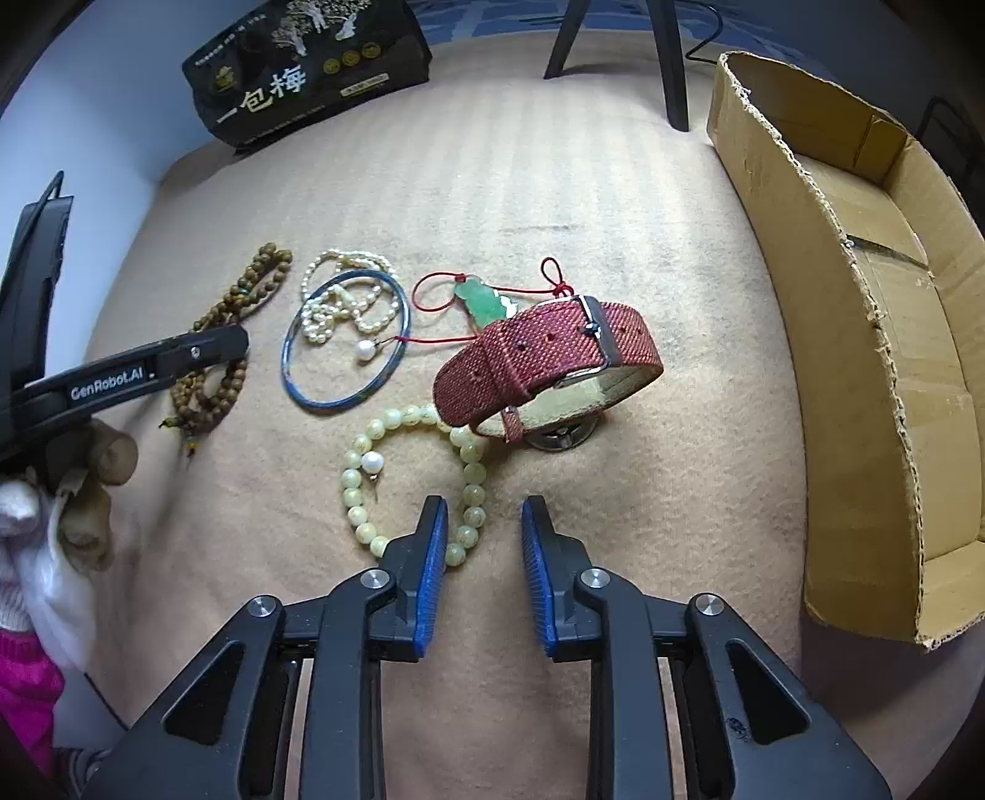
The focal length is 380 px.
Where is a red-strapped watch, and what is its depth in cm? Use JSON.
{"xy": [566, 359], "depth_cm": 8.0}
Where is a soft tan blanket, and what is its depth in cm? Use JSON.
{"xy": [490, 168], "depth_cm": 18.1}
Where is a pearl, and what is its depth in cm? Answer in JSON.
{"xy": [374, 460], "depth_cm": 13.9}
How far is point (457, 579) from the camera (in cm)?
12.3
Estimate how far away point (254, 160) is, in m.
0.274
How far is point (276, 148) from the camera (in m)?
0.270
